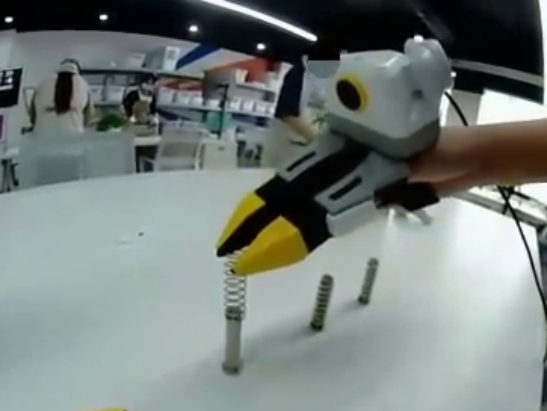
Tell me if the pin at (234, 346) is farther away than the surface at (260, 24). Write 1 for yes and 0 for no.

0

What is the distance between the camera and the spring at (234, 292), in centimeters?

21.4 centimeters

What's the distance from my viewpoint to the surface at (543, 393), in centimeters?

22.7 centimeters

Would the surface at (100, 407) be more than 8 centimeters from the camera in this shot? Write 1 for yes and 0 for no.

1

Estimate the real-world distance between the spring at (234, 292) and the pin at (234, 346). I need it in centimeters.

4.6 centimeters

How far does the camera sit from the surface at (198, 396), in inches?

7.8 inches

